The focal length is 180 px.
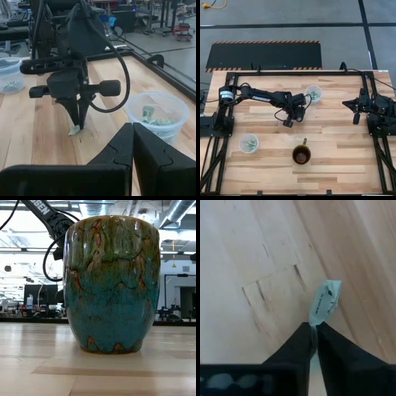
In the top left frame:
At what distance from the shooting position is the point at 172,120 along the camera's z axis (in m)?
0.318

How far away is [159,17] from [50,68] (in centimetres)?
501.8

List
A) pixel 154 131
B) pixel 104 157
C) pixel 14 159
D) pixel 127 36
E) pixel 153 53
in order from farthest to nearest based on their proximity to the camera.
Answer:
pixel 127 36, pixel 153 53, pixel 14 159, pixel 154 131, pixel 104 157

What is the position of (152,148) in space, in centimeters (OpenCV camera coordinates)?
(2.2, 2.1, 7.0)

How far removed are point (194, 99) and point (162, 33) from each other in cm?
437.8

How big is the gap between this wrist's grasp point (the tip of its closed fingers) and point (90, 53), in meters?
0.203

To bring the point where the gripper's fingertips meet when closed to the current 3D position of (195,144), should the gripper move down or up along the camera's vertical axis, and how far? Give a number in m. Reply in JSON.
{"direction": "down", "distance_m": 0.072}

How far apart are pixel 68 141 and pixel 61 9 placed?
255 millimetres

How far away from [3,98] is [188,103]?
515 mm

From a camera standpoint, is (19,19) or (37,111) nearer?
(37,111)

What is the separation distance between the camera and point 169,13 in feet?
14.312

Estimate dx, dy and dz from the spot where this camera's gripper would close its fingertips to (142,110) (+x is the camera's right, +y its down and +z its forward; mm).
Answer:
(68, 6, 237)

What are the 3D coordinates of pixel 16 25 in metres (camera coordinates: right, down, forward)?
(-0.509, -0.452, 1.158)

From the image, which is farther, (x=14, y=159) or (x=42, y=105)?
(x=42, y=105)

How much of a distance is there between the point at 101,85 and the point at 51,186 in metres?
0.322

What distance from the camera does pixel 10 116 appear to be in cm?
45.9

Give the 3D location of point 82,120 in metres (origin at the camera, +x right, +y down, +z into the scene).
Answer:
(-0.033, 0.049, 0.392)

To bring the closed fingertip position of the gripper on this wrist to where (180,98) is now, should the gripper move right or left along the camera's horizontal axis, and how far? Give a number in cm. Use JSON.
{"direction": "right", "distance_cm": 20.5}

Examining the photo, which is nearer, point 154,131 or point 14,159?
point 154,131

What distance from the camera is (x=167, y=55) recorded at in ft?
10.535

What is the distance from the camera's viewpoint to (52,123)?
16.53 inches

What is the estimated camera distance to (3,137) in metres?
0.393

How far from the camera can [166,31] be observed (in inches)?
165.16

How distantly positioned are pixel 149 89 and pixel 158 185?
1.585 ft

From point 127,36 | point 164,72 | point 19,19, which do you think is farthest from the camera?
point 127,36

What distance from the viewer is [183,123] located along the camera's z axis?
0.881ft

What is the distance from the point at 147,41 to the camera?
4009 millimetres
